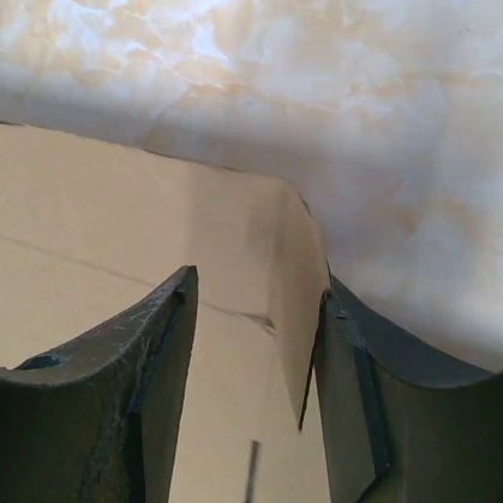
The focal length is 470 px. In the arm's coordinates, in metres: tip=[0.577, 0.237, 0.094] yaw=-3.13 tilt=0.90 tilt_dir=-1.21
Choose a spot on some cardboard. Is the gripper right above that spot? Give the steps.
Cardboard: pixel (21, 235)
Where the gripper would land: (305, 259)
Error right in the image ≈ -0.144 m
Error up in the image ≈ 0.007 m
Image right, in the arm's axes = (cos(yaw), sin(yaw)) = (cos(-3.13), sin(-3.13)) = (-1.000, -0.012)
Image up, in the arm's axes = (-sin(yaw), cos(yaw)) = (0.012, -1.000)
Move = error right × image right + error up × image up = -0.144 × (-1.000, -0.012) + 0.007 × (0.012, -1.000) = (0.144, -0.005) m
New position = tip + move = (0.577, 0.237) + (0.144, -0.005) = (0.721, 0.232) m
Length of the move = √(0.144² + (-0.005)²) = 0.144 m
Lined up (within 0.02 m)? 0.144 ≥ 0.02, so no
